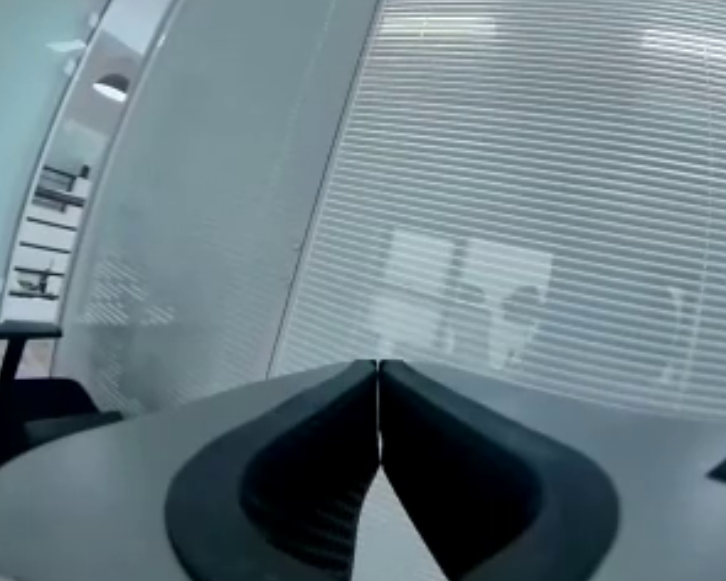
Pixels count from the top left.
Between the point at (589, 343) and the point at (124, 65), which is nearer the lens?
Going with the point at (589, 343).
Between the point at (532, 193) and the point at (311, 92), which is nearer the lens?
Going with the point at (532, 193).
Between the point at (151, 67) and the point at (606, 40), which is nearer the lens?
Going with the point at (606, 40).
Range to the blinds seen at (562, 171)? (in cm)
73.5cm or so.
